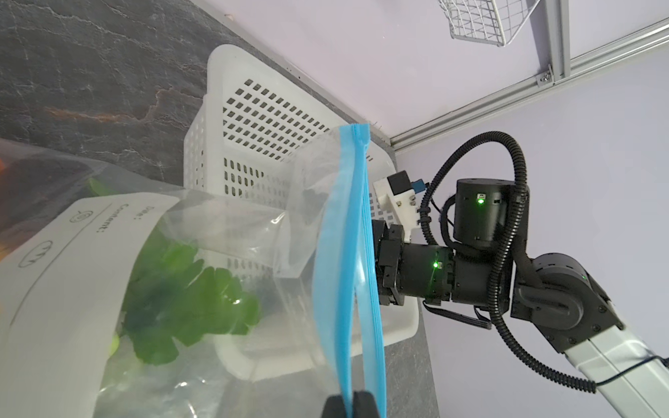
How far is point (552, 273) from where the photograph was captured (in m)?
0.314

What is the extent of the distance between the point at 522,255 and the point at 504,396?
54.5cm

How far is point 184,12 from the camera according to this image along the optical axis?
16.23 inches

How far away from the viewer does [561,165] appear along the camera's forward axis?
0.711m

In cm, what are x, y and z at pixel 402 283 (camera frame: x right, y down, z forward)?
(7.6, 7.7, 36.7)

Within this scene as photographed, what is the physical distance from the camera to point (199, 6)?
442 millimetres

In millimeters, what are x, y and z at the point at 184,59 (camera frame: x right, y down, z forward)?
(-169, -157, 394)

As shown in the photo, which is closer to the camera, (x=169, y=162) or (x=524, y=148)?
(x=169, y=162)

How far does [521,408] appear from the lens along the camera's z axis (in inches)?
27.06

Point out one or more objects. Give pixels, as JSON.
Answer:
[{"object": "light-blue zipper", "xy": [347, 260]}]

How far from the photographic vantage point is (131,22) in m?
0.351

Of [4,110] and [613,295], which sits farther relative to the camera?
[613,295]

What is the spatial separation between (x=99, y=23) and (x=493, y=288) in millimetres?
441

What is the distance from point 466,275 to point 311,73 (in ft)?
1.498

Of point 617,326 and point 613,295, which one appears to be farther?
point 613,295

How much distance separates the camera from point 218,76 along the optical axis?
0.287m

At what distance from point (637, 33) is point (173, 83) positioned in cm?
81.9

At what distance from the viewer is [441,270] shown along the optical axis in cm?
35.2
